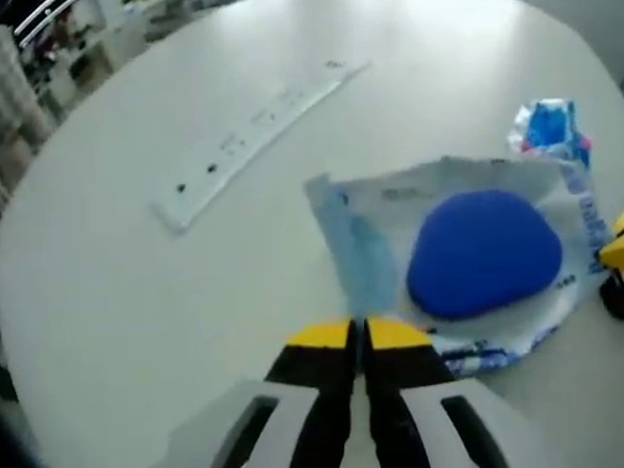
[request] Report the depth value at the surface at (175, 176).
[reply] 23 centimeters
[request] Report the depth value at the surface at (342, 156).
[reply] 21 centimeters
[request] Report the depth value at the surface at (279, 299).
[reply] 17 centimeters
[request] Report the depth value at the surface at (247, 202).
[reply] 20 centimeters
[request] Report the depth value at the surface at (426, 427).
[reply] 5 centimeters
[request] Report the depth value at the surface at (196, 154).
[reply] 24 centimeters
